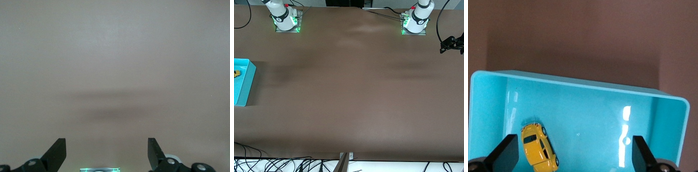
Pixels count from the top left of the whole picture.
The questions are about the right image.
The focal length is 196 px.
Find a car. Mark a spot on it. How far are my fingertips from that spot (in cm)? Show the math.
Where the fingertips would meet: at (576, 140), depth: about 16.4 cm
Car: at (539, 148), depth: about 36.0 cm
Ahead = object depth - fingertip depth = 36.0 - 16.4 = 19.6 cm
Right of the fingertips: about -8.3 cm
Down from the fingertips: about 8.8 cm
Straight-line distance = sqrt(ahead^2 + right^2 + down^2) = sqrt(19.6^2 + (-8.3)^2 + 8.8^2) = 23.0 cm
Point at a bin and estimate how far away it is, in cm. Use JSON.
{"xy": [669, 123], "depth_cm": 32.6}
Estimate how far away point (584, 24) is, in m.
0.370
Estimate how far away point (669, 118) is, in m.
0.331
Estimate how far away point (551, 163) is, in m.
0.376
